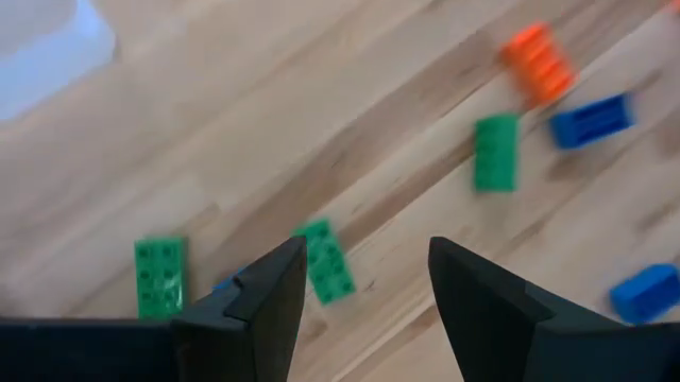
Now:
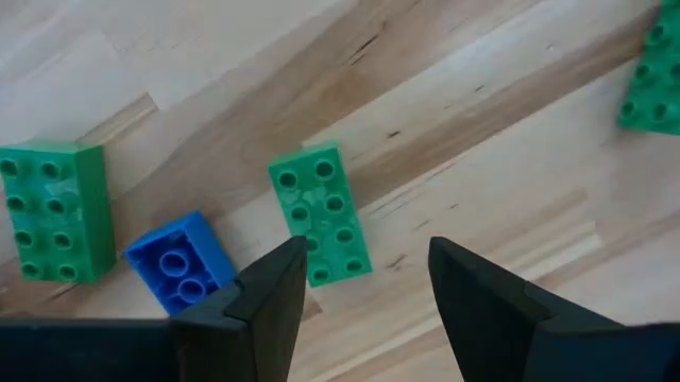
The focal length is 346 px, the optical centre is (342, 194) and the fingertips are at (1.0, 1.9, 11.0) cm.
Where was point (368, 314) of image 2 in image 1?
[357, 325]
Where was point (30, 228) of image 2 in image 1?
[150, 289]
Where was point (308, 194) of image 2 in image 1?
[316, 248]
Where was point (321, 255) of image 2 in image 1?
[326, 283]
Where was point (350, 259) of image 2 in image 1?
[343, 283]
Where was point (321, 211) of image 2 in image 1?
[324, 257]
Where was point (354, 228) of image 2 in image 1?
[343, 264]
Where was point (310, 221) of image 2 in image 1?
[318, 263]
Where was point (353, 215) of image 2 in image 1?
[341, 257]
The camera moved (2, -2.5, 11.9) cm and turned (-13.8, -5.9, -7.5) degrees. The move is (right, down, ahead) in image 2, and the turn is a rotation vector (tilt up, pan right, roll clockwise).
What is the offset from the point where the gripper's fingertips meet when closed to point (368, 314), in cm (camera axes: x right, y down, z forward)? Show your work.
In image 1: (357, 325)
Lens distortion: small
Corrected for the turn = (357, 325) rotated by (13.8, 5.9, 7.5) degrees = (380, 240)
Disparity in y = 240 - 314 = -74 px
Pixels from centre = 240 - 194 = 46 px
Depth = (focal length · move down - pixels from centre · move ahead) / disparity = (346 · (-2.5) - 46 · 11.9) / (-74) = (-865 - 547.4) / (-74) = -1412.4 / (-74) = 19.1 cm
Right of the camera = (x - centre x) · depth / focal length = (368 - 342) · 19.1 / 346 = 1.4 cm
Down from the camera = (y - centre y) · depth / focal length = (314 - 194) · 19.1 / 346 = 6.6 cm
Offset = (right, down, depth) - fingertips = (1.4, 6.6, 19.1) - (1.0, 1.9, 11.0) = (0.4, 4.7, 8.1) cm
Between the fingers? no
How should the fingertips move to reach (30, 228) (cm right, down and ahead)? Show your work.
In image 1: (150, 289)
Lens distortion: small
Corrected for the turn = (150, 289) rotated by (13.8, 5.9, 7.5) degrees = (194, 180)
Disparity in x = 194 - 30 = 164 px
Pixels from centre = 194 - 342 = -148 px
Depth = (focal length · move right - pixels from centre · move ahead) / disparity = (346 · 2 - (-148) · 11.9) / 164 = (692 - (-1761.2)) / 164 = 2453.2 / 164 = 15.0 cm
Right of the camera ≈ -13.7 cm
Down from the camera ≈ 1.5 cm
Offset = (right, down, depth) - fingertips = (-13.7, 1.5, 15.0) - (1.0, 1.9, 11.0) = (-14.7, -0.4, 4.0) cm
Between the fingers? no
